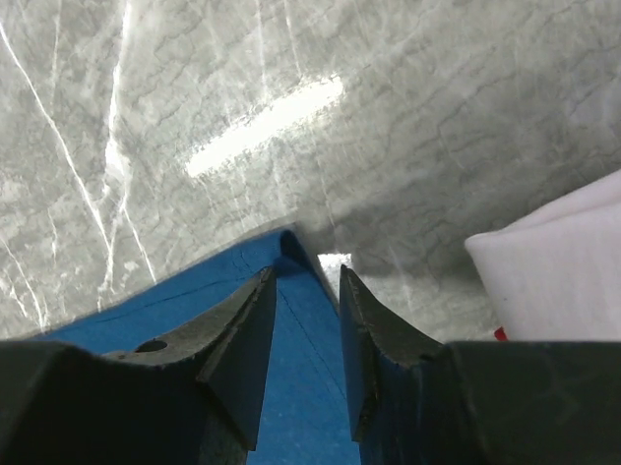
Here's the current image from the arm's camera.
Q: Checking: how far is point <81, 234> from my camera right now? No need to be exact. Spell it out.
A: twenty centimetres
Q: From this vantage point, how far off is point <436, 22>? No need to be exact. Spell it out.
A: eleven centimetres
Q: is point <560, 115> behind point <423, 176> depth-wise
A: no
Q: Give the depth of point <497, 90> relative to the camera. No need to be exact. Spell it out.
A: eleven centimetres
Q: What is the depth value of point <274, 445>? No need to be exact. Spell it out.
A: twenty-two centimetres
